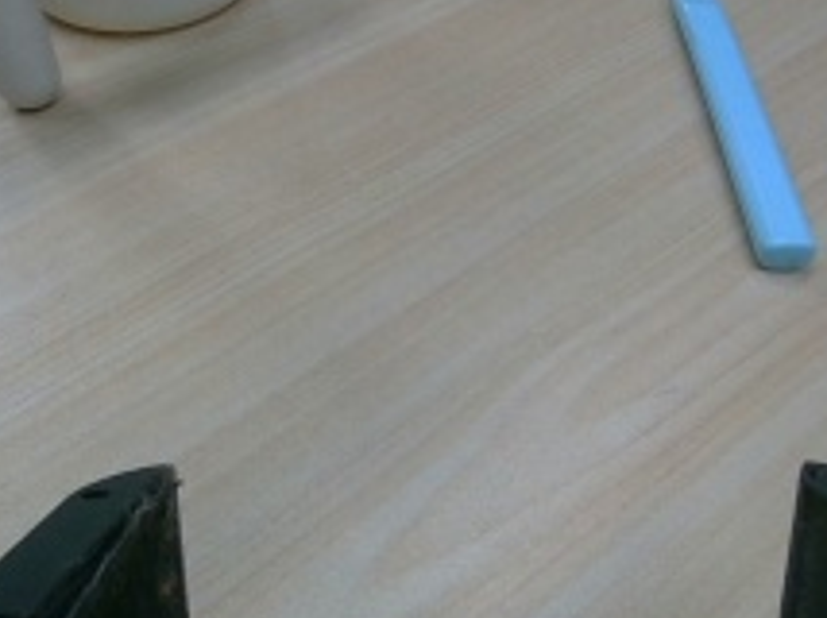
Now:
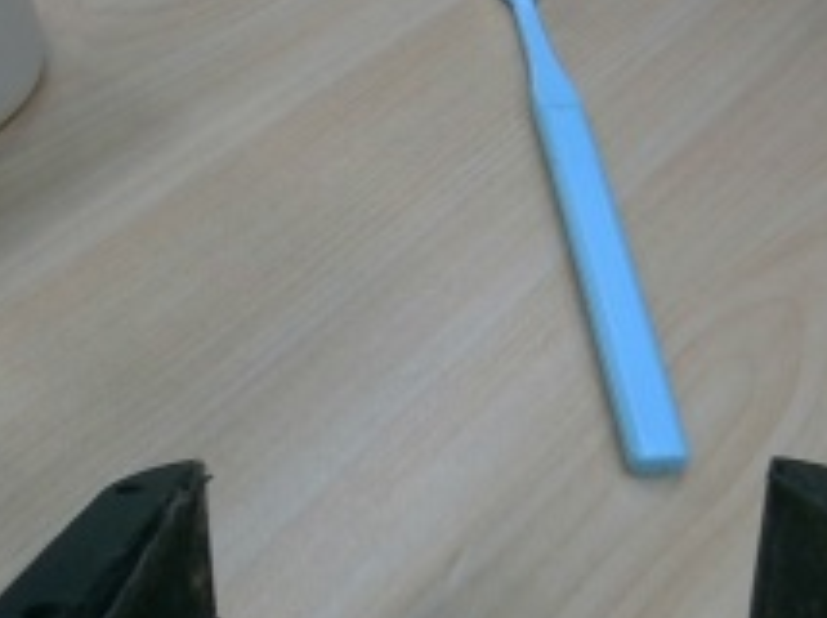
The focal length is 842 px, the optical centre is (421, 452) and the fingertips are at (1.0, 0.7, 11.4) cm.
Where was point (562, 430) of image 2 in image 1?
[696, 234]
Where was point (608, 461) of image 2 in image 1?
[739, 258]
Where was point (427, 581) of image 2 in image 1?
[567, 330]
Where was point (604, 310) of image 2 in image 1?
[739, 140]
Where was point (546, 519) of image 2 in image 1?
[680, 295]
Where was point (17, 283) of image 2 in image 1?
[227, 114]
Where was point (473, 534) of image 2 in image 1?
[611, 301]
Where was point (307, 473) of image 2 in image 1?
[463, 249]
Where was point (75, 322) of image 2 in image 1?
[272, 140]
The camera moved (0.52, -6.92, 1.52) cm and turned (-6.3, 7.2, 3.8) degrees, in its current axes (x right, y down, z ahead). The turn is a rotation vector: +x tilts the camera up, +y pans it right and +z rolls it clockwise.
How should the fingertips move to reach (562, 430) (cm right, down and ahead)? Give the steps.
Same point in image 1: (696, 234)
Lens distortion: small
With the camera's turn undone = (696, 234) rotated by (6.3, -7.2, -3.8) degrees = (573, 126)
Parallax in y = 126 - 430 = -304 px
Pixels from centre = 126 - 452 = -326 px
Depth = (focal length * move down - pixels from centre * move ahead) / parallax = (842 * (-6.92) - (-326) * 1.52) / (-304) = (-5826.64 - (-495.52)) / (-304) = -5331.12 / (-304) = 17.5 cm
Right of the camera = (x - centre x) * depth / focal length = (562 - 421) * 17.5 / 842 = 2.9 cm
Down from the camera = (y - centre y) * depth / focal length = (430 - 452) * 17.5 / 842 = -0.5 cm
Offset = (right, down, depth) - fingertips = (2.9, -0.5, 17.5) - (1.0, 0.7, 11.4) = (1.9, -1.2, 6.1) cm
Is that point where the fingertips would close? no
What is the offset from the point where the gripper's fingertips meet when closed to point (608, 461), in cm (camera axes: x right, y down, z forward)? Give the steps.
Same point in image 1: (739, 258)
Lens distortion: small
With the camera's turn undone = (739, 258) rotated by (6.3, -7.2, -3.8) degrees = (615, 150)
Parallax in y = 150 - 461 = -311 px
Pixels from centre = 150 - 452 = -302 px
Depth = (focal length * move down - pixels from centre * move ahead) / parallax = (842 * (-6.92) - (-302) * 1.52) / (-311) = (-5826.64 - (-459.04)) / (-311) = -5367.6 / (-311) = 17.3 cm
Right of the camera = (x - centre x) * depth / focal length = (608 - 421) * 17.3 / 842 = 3.8 cm
Down from the camera = (y - centre y) * depth / focal length = (461 - 452) * 17.3 / 842 = 0.2 cm
Offset = (right, down, depth) - fingertips = (3.8, 0.2, 17.3) - (1.0, 0.7, 11.4) = (2.8, -0.5, 5.9) cm
Is that point where the fingertips would close? no
